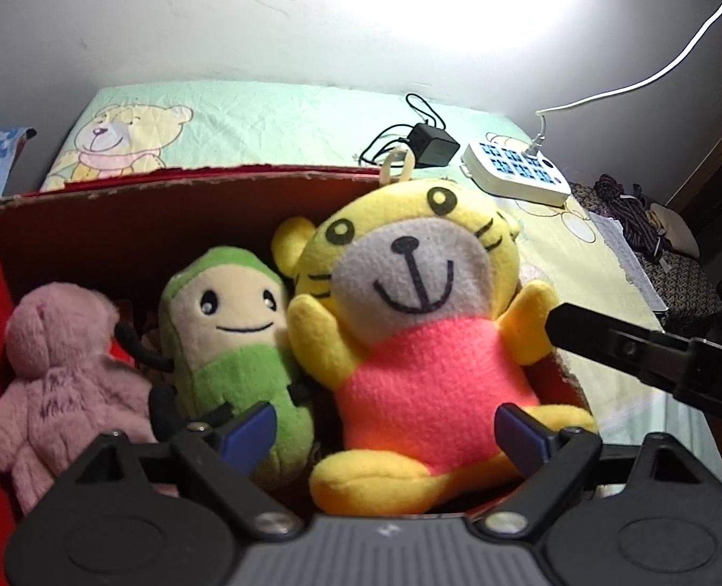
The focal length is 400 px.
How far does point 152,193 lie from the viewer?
17.9 cm

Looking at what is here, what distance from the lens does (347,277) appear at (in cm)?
17.9

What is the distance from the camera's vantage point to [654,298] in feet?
2.284

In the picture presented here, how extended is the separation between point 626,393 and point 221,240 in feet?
1.360

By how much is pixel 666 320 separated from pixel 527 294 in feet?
2.700

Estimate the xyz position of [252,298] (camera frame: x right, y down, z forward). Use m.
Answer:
(-0.053, 0.002, 0.188)

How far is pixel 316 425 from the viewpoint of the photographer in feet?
0.580

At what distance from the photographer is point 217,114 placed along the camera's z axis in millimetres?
449

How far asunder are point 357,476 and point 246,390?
60mm

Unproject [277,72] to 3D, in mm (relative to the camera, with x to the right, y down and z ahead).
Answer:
(-134, -341, 535)

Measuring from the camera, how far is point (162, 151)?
0.382 m

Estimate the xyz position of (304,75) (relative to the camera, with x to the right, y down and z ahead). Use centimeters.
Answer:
(-9.4, -34.3, 55.2)

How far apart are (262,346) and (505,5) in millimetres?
666

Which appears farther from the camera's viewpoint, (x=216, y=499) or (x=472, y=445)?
(x=472, y=445)

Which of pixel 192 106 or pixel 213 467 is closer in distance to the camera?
pixel 213 467

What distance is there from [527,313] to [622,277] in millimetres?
443

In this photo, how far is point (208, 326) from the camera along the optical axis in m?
0.172

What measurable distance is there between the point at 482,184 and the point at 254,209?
0.374 metres

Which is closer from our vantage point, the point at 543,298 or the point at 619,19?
the point at 543,298

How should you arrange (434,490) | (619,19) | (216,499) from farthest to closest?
1. (619,19)
2. (434,490)
3. (216,499)

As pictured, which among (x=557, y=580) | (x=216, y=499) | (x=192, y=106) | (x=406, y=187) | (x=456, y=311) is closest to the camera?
(x=557, y=580)

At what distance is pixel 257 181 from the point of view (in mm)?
199

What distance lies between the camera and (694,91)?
687 millimetres
